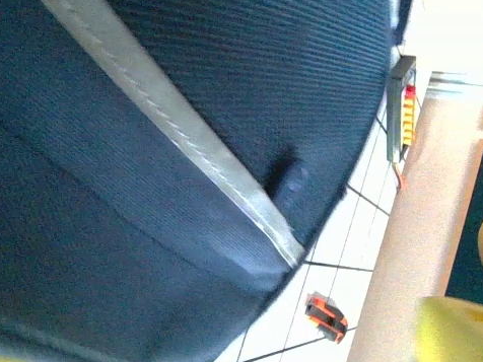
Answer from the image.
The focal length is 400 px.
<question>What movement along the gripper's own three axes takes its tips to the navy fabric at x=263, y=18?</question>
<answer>6 mm to the right; 61 mm up; 50 mm forward</answer>
